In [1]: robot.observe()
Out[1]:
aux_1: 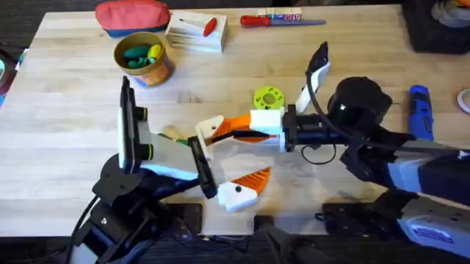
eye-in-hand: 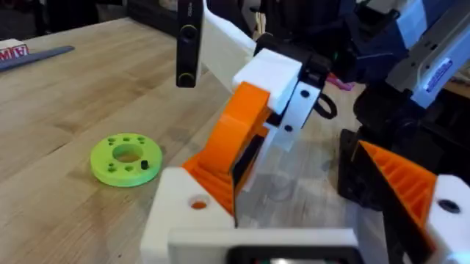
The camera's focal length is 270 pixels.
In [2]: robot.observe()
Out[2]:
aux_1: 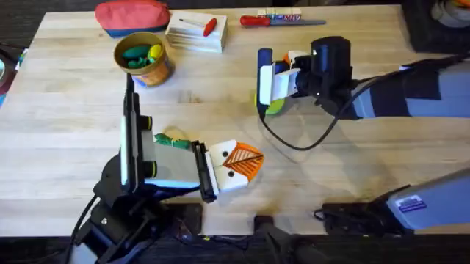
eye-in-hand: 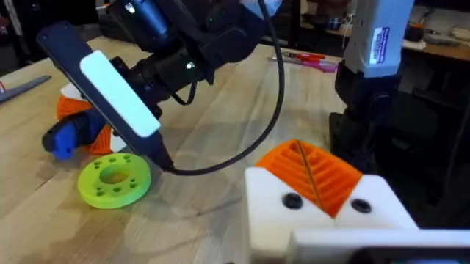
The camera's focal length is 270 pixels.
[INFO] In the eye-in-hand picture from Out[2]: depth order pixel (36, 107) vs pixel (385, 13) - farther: Pixel (36, 107).
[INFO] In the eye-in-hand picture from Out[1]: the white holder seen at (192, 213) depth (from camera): 10.6 cm.
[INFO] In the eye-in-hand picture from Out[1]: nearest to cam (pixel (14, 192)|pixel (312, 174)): Pixel (14, 192).
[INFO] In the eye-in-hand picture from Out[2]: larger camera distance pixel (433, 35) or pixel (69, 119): Pixel (433, 35).
